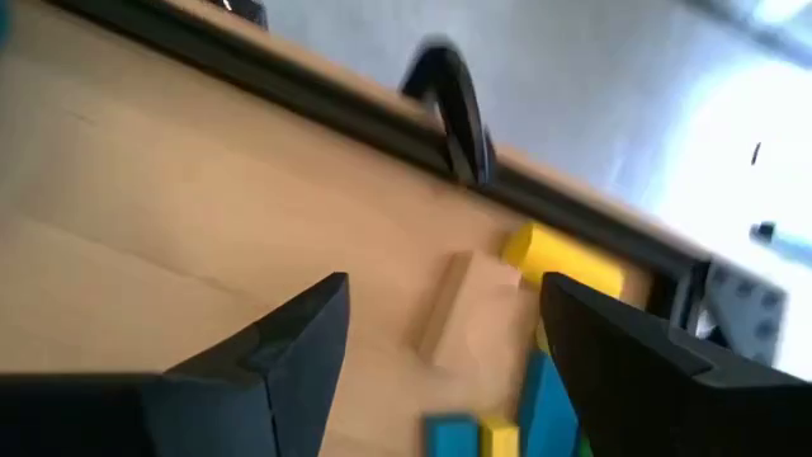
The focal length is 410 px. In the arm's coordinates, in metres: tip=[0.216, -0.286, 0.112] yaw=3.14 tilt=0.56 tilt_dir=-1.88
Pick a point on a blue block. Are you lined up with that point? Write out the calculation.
Blue block: at (452, 430)
Spot straight below the gripper: (383, 297)
Error right in the image ≈ 0.036 m
Error up in the image ≈ -0.070 m
Image right, in the arm's axes = (cos(yaw), sin(yaw)) = (cos(3.14), sin(3.14)) = (-1.000, 0.002)
Image up, in the arm's axes = (-sin(yaw), cos(yaw)) = (-0.002, -1.000)
Move = error right * image right + error up * image up = 0.036 * (-1.000, 0.002) + (-0.070) * (-0.002, -1.000) = (-0.036, 0.070) m
New position = tip + move = (0.216, -0.286) + (-0.036, 0.070) = (0.180, -0.216) m
Length of the move = sqrt((-0.036)^2 + 0.070^2) = 0.079 m
Lined up (within 0.02 m)? 0.079 >= 0.02, so no
